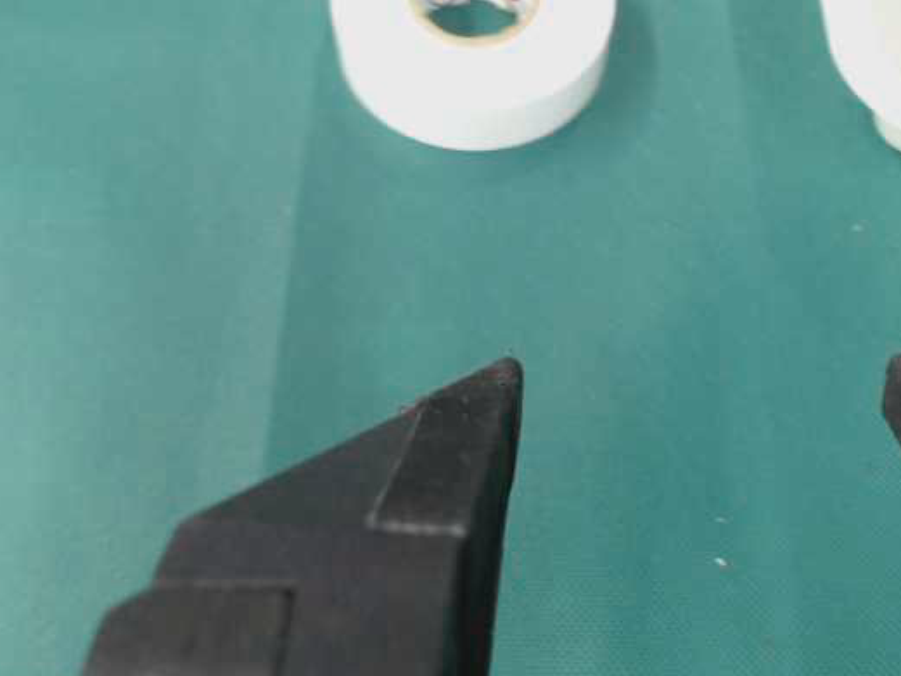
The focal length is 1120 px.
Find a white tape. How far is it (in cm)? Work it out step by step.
Position in the image: (504, 89)
Edge pixels: (336, 32), (611, 32)
Size in the image = 611 - 336 = 275 px
Real size ~ 7.3 cm
Depth = focal length * real size / size in the image = 1120 * 7.3 / 275 = 29.7 cm
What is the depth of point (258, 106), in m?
0.306
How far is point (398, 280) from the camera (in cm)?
28.4
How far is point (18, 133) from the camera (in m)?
0.300
